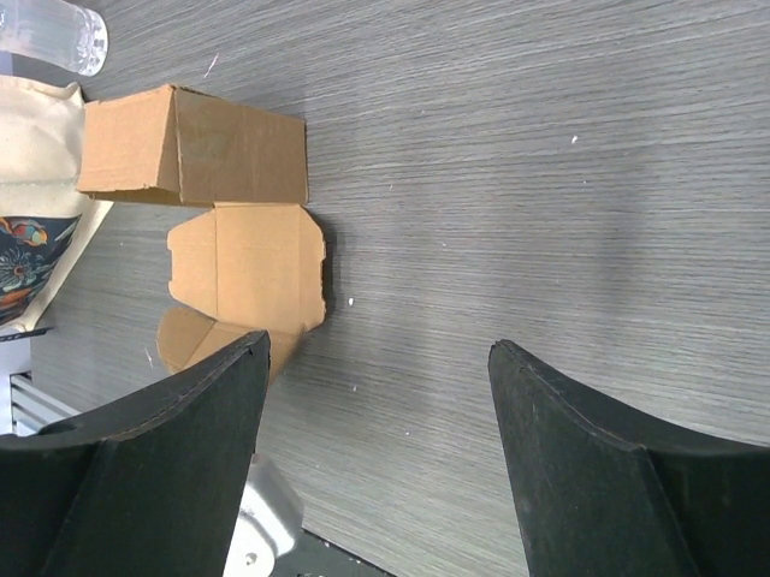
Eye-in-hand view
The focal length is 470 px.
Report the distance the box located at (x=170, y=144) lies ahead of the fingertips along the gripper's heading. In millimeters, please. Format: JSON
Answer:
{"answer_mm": 147}
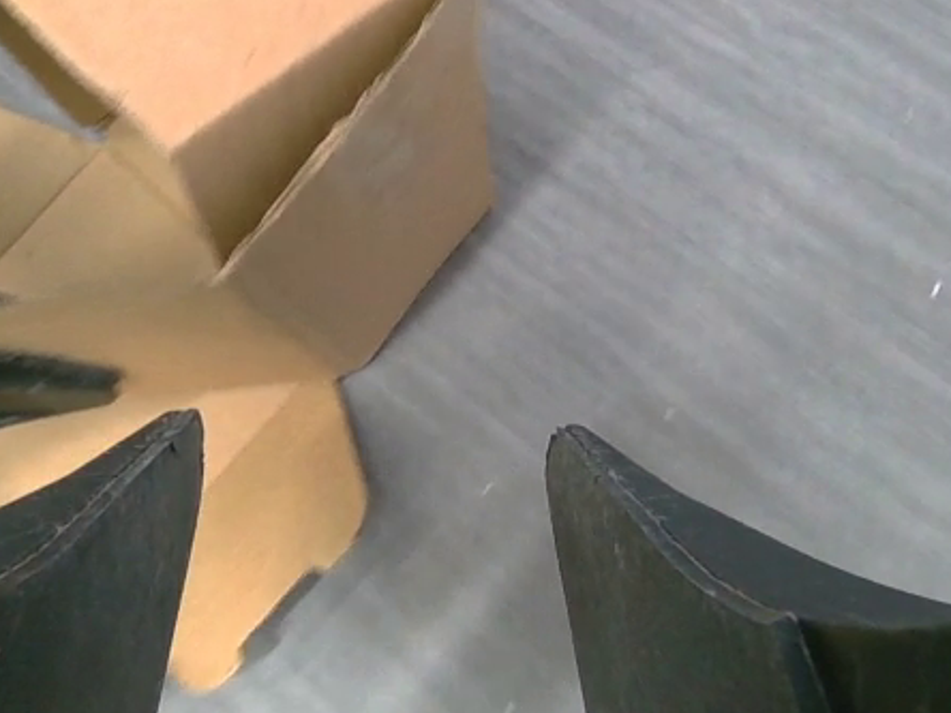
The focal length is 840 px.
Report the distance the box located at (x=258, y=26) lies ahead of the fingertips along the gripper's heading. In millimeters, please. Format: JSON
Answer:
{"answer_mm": 37}
